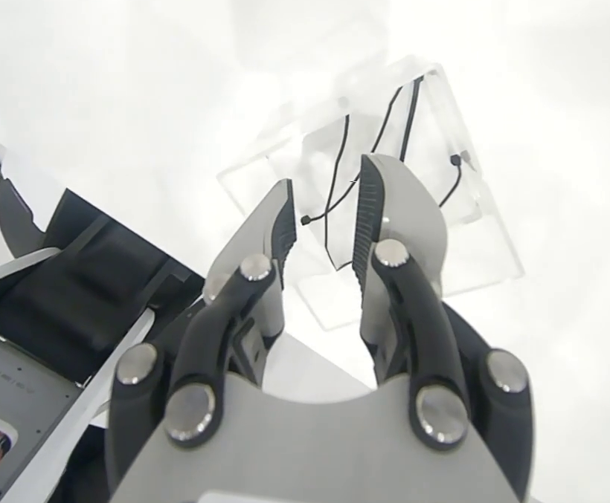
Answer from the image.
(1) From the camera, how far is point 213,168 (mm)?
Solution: around 181 millimetres
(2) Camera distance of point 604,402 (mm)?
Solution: around 230 millimetres
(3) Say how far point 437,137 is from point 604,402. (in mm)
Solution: around 212 millimetres
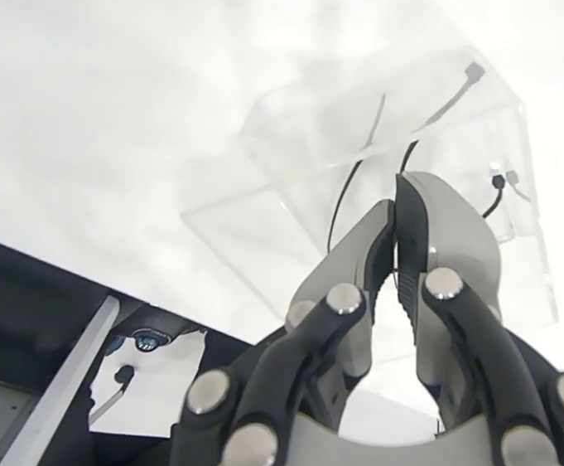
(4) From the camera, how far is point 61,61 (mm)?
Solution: around 141 millimetres
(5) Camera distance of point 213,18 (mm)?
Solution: around 118 millimetres
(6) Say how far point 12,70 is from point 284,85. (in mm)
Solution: around 87 millimetres
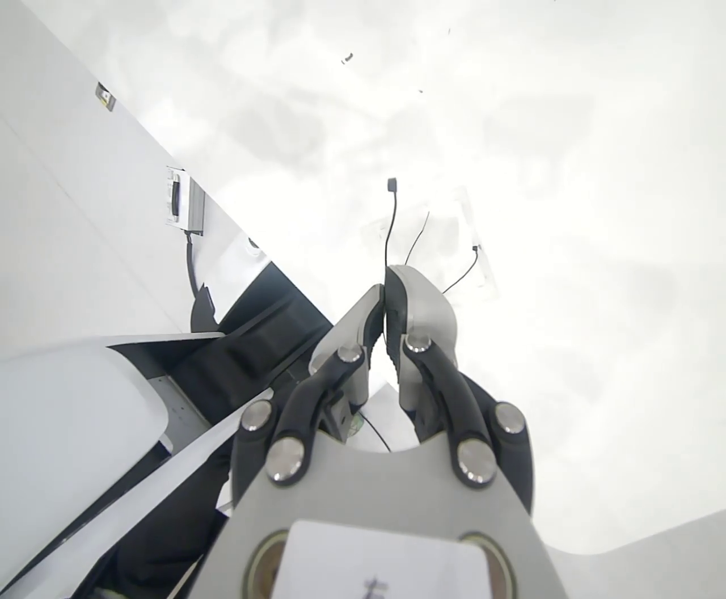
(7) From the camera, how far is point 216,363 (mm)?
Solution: around 609 millimetres
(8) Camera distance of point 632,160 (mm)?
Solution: around 192 millimetres
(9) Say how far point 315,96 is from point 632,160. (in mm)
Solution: around 279 millimetres
